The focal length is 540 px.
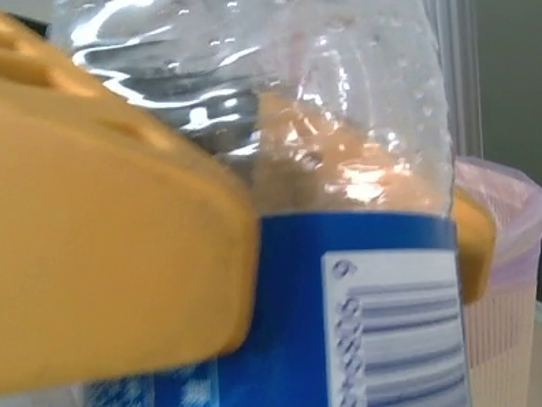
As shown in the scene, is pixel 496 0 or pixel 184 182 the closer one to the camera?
pixel 184 182

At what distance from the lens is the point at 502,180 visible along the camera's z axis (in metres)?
0.450

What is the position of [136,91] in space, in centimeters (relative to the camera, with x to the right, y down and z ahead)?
(-1.7, -1.4, 7.0)

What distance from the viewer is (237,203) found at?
1.99 inches

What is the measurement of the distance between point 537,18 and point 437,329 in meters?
2.614

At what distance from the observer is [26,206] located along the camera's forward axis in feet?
0.144

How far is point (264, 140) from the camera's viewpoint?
0.214 feet

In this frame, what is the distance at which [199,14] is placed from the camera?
71 millimetres

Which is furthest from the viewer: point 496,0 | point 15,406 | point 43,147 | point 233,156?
point 496,0

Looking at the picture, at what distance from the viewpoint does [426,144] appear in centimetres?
7.3

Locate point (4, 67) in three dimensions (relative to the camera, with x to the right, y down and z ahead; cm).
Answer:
(-2.6, -1.3, 5.4)

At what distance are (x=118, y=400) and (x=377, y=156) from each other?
4.4 centimetres

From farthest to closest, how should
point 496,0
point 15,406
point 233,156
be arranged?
point 496,0 > point 15,406 > point 233,156

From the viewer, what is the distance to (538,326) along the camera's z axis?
738mm

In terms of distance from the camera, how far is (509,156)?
2811mm

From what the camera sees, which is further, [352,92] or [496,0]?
[496,0]

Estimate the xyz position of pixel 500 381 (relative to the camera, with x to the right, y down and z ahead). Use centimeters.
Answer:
(18.3, 14.2, 41.9)

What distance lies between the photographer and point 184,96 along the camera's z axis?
69mm

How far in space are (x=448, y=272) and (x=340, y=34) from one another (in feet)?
0.109

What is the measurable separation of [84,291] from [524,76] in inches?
109.05

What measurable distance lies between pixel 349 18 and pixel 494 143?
3066mm

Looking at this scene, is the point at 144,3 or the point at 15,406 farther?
the point at 15,406

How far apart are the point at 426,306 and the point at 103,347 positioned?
38 millimetres
